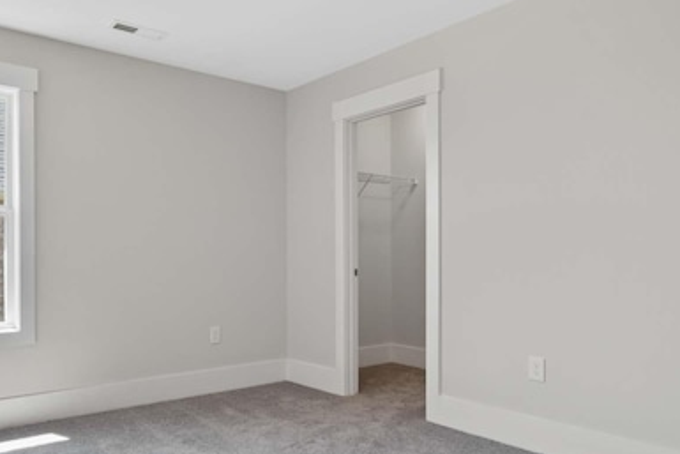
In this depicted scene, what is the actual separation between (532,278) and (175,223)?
236cm

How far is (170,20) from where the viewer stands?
3314mm

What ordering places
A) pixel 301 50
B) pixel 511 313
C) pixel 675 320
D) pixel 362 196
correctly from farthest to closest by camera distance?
pixel 362 196 → pixel 301 50 → pixel 511 313 → pixel 675 320

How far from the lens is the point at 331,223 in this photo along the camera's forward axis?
4.38 m

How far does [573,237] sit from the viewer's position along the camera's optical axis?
3.07 metres

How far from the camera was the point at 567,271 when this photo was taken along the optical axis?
121 inches

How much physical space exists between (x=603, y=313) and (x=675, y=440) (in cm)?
61

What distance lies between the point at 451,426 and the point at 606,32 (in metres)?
2.23

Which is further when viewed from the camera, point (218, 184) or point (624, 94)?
point (218, 184)

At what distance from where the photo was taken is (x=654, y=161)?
284cm

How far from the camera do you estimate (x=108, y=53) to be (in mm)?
3732

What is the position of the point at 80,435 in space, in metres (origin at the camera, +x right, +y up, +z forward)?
(-1.49, -1.20, 3.03)

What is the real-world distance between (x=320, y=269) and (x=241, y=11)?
1997 mm

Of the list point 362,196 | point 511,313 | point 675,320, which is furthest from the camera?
point 362,196

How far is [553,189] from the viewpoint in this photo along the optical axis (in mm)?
3163

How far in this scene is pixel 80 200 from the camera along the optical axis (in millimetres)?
3527

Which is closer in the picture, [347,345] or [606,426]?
[606,426]

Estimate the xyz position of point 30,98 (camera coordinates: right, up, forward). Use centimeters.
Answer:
(-190, 80, 332)

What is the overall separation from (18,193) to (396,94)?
2478 mm

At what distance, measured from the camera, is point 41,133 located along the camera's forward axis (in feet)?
11.1

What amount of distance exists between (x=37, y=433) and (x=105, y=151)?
1834mm

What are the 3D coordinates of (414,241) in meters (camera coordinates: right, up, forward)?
(0.67, -0.14, 5.54)

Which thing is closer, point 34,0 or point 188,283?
point 34,0
